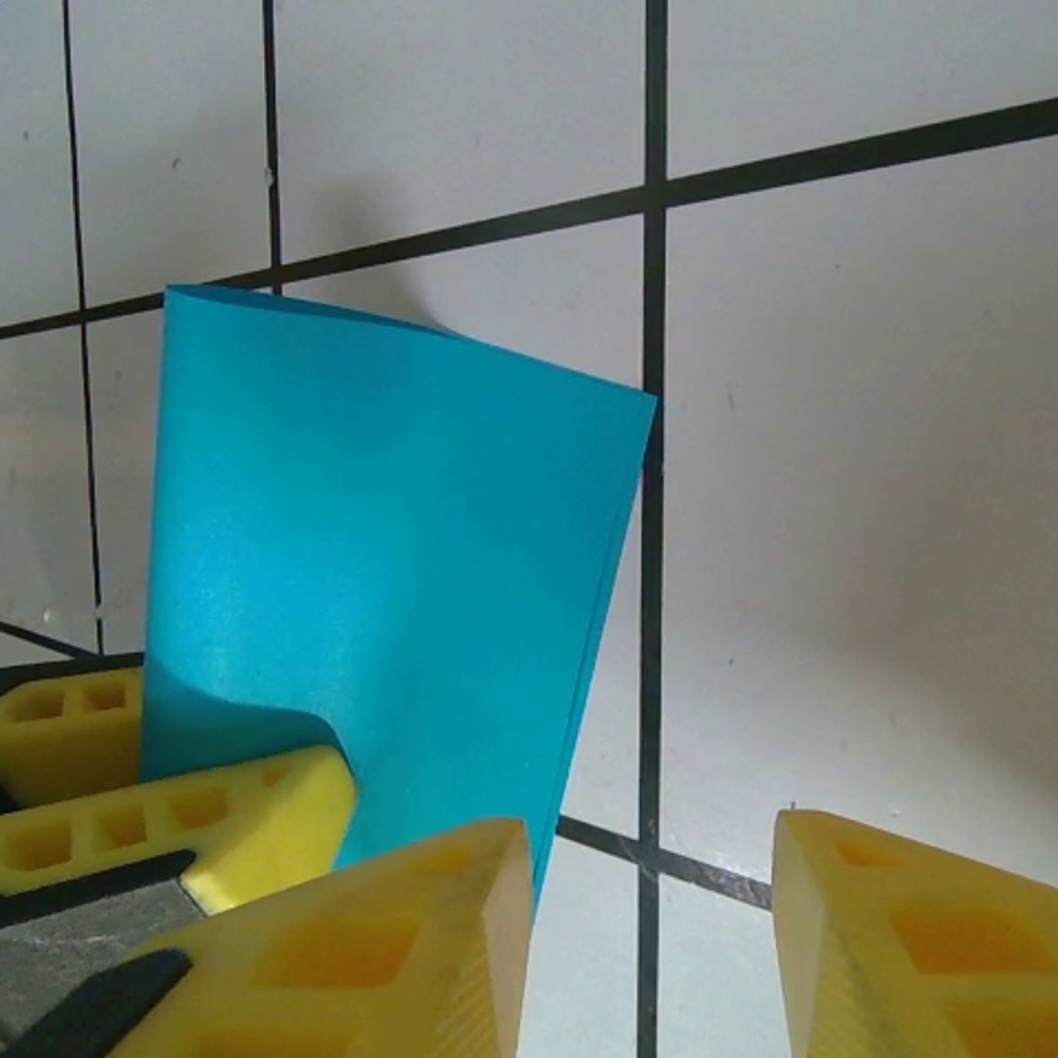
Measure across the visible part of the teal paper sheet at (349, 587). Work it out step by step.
Real size ≈ 8.0 cm
Edges: (153, 542), (597, 645)
Size in pixels = √((597 - 153)² + (645 - 542)²) = 456 px
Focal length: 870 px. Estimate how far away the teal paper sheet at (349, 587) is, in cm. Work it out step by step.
Distance = focal length · real size / size in pixels = 870 · 8.0 / 456 = 15.3 cm
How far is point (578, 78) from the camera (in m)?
0.134
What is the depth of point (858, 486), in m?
0.112
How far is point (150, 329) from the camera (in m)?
0.222
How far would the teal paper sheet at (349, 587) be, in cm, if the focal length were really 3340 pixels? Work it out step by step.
Distance = focal length · real size / size in pixels = 3340 · 8.0 / 456 = 58.6 cm
